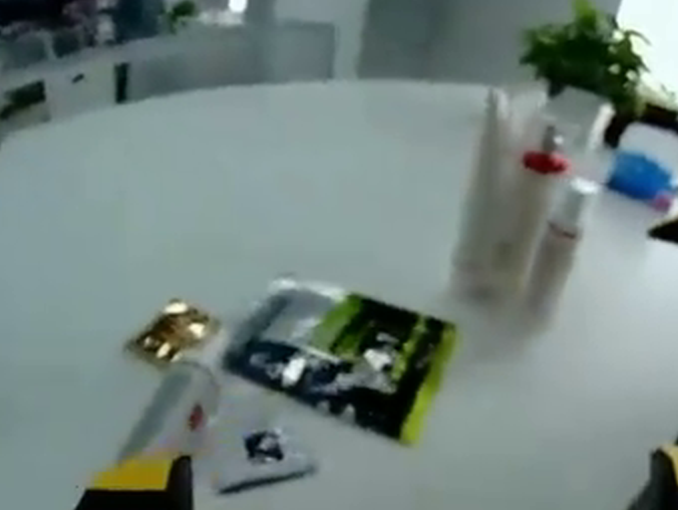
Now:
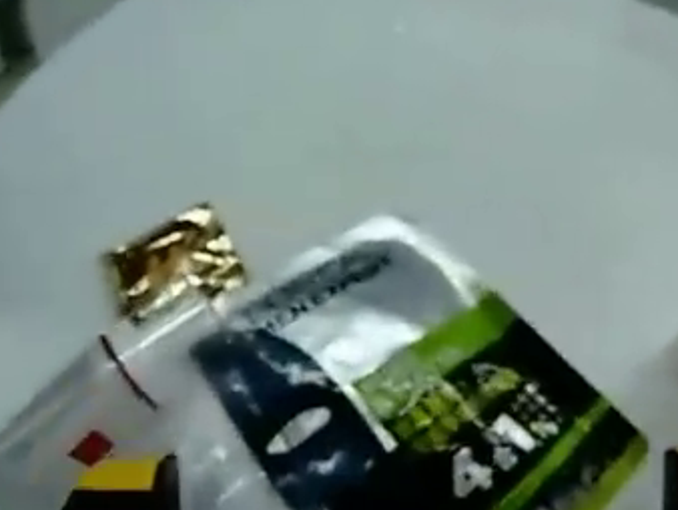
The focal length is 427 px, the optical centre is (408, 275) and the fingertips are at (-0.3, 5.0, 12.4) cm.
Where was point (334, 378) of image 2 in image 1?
[297, 348]
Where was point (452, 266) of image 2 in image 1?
[324, 289]
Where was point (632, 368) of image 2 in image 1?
[432, 302]
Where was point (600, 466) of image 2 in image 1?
[434, 345]
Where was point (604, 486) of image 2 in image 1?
[441, 352]
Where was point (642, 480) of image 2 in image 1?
[461, 345]
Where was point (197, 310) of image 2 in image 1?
[211, 344]
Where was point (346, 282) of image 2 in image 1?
[277, 311]
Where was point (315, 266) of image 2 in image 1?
[257, 309]
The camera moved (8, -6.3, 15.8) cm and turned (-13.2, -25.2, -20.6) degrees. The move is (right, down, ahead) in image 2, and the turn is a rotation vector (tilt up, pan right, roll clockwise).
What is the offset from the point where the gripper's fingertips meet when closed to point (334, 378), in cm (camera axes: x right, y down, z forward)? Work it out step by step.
Match in image 1: (297, 348)
Lens distortion: small
Corrected for the turn = (297, 348) rotated by (13.2, 25.2, 20.6) degrees = (485, 240)
Shift in x = 485 − 334 = 151 px
Pixels from centre = 485 − 408 = 77 px
Depth = (focal length × move right − pixels from centre × move ahead) ÷ shift = (427 × 8 − 77 × 15.8) ÷ 151 = (3416 − 1216.6) ÷ 151 = 2199.4 ÷ 151 = 14.6 cm
Right of the camera = (x − centre x) × depth ÷ focal length = (334 − 408) × 14.6 ÷ 427 = -2.5 cm
Down from the camera = (y − centre y) × depth ÷ focal length = (378 − 275) × 14.6 ÷ 427 = 3.5 cm
Offset = (right, down, depth) − fingertips = (-2.5, 3.5, 14.6) − (-0.3, 5.0, 12.4) = (-2.2, -1.5, 2.2) cm
Between the fingers? no
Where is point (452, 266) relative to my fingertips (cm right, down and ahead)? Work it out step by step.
Match in image 1: (324, 289)
Lens distortion: small
Corrected for the turn = (324, 289) rotated by (13.2, 25.2, 20.6) degrees = (531, 193)
Shift in x = 531 − 452 = 79 px
Pixels from centre = 531 − 408 = 123 px
Depth = (focal length × move right − pixels from centre × move ahead) ÷ shift = (427 × 8 − 123 × 15.8) ÷ 79 = (3416 − 1943.4) ÷ 79 = 1472.6 ÷ 79 = 18.6 cm
Right of the camera = (x − centre x) × depth ÷ focal length = (452 − 408) × 18.6 ÷ 427 = 1.9 cm
Down from the camera = (y − centre y) × depth ÷ focal length = (266 − 275) × 18.6 ÷ 427 = -0.4 cm
Offset = (right, down, depth) − fingertips = (1.9, -0.4, 18.6) − (-0.3, 5.0, 12.4) = (2.2, -5.4, 6.2) cm
Between the fingers? no
